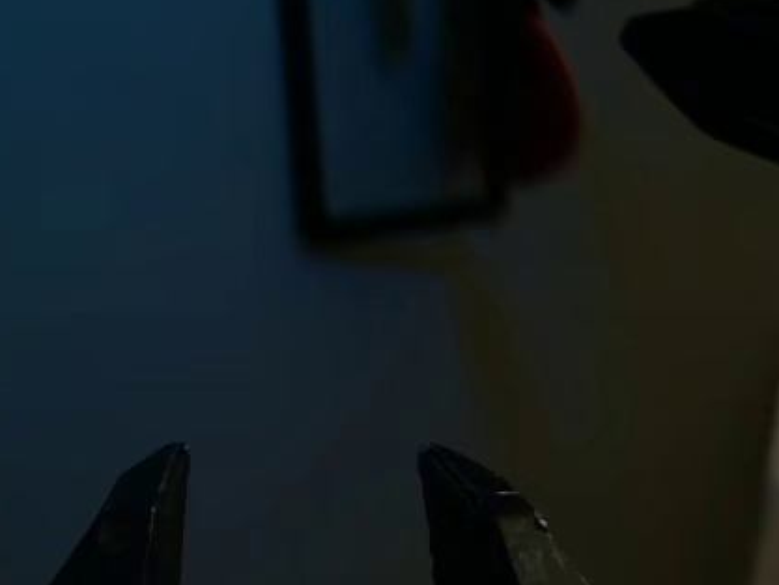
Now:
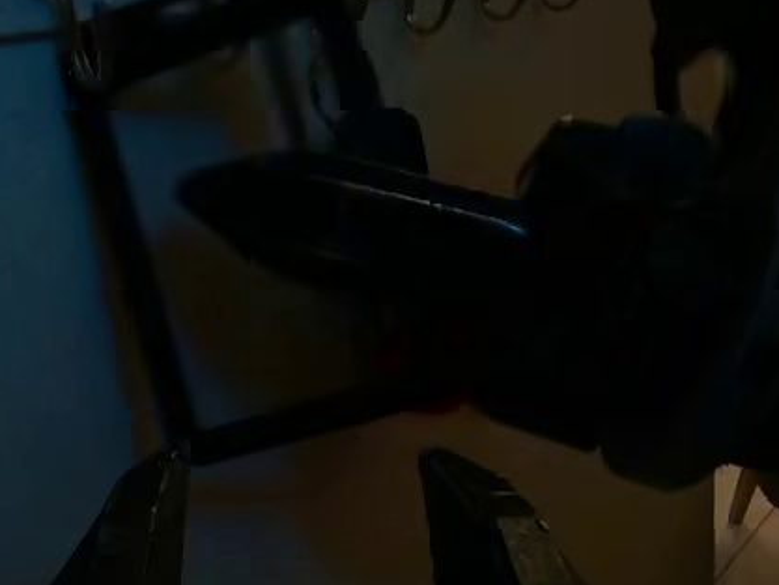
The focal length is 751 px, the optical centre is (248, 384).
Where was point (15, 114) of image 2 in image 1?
out of view
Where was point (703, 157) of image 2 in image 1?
out of view
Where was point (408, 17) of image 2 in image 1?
out of view
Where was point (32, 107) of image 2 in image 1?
out of view
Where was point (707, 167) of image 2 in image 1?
out of view
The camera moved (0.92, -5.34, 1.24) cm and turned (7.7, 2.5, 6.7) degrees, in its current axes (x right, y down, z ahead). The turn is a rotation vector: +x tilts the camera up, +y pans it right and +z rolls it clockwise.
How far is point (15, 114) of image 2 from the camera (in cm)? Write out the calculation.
Same point in image 1: out of view, so can't triangulate
Estimated depth ≈ 16.5 cm
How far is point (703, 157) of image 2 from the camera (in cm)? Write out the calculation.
Same point in image 1: out of view, so can't triangulate
Estimated depth ≈ 13.4 cm
